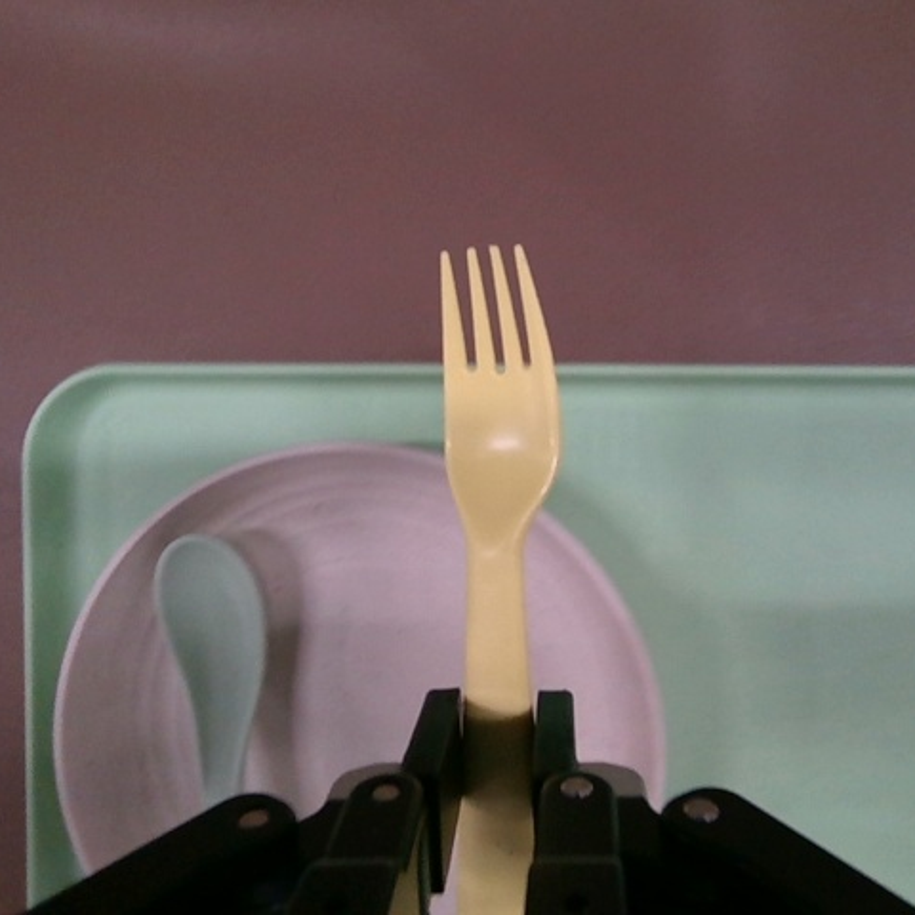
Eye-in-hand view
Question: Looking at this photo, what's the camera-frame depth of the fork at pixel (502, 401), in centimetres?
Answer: 16.3cm

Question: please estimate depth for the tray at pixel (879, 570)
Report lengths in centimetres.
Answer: 24.8cm

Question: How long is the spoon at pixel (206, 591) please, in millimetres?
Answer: 74mm

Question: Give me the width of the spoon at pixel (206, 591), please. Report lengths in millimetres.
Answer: 27mm

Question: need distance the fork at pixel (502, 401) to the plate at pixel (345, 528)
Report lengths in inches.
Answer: 4.5in

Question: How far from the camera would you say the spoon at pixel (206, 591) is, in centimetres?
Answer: 24.3cm

